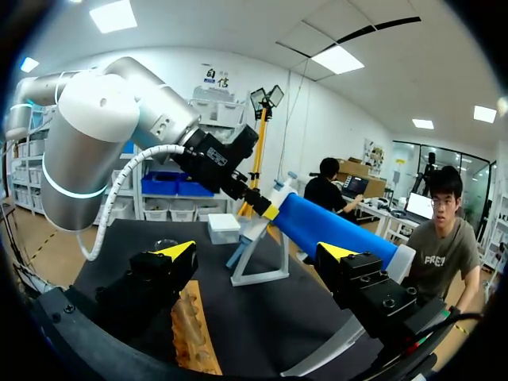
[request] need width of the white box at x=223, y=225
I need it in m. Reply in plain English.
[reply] The width of the white box at x=223, y=225 is 0.109 m.
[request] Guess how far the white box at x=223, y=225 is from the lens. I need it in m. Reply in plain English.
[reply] The white box at x=223, y=225 is at a depth of 0.573 m.
